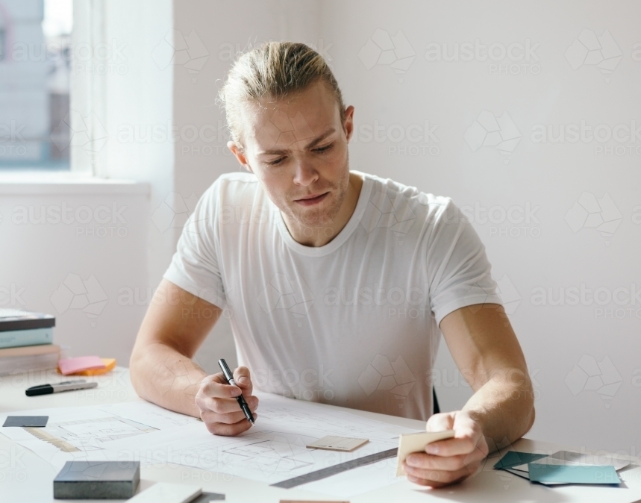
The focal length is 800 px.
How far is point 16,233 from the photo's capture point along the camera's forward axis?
2.34m

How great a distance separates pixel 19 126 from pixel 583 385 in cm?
189

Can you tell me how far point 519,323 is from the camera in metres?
2.41

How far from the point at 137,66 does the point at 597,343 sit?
1654 millimetres

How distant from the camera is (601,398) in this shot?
223cm

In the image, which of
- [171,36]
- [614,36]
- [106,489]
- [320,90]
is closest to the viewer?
[106,489]

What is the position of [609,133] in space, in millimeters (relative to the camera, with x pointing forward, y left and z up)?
(2160, -781, 318)

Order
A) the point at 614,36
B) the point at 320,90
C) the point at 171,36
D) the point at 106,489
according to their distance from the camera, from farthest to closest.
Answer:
1. the point at 171,36
2. the point at 614,36
3. the point at 320,90
4. the point at 106,489

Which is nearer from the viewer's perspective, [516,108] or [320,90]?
[320,90]

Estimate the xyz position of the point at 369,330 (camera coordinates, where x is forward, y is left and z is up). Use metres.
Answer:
(1.71, -0.10, -0.17)

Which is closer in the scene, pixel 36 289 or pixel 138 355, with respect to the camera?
pixel 138 355

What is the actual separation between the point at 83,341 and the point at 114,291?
0.18 metres

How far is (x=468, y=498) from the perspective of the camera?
41.1 inches

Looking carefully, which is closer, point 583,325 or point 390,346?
point 390,346

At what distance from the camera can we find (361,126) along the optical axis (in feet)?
9.36

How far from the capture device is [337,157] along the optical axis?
5.24 ft

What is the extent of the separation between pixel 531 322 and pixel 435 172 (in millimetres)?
585

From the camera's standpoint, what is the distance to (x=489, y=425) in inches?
48.8

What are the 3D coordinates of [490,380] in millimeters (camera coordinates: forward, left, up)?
(1408, -299, -228)

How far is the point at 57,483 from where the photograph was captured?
1040 millimetres

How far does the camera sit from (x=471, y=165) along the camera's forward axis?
2.51 m

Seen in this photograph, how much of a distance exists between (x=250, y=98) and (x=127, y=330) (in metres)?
1.21

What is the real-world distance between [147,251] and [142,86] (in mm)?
535
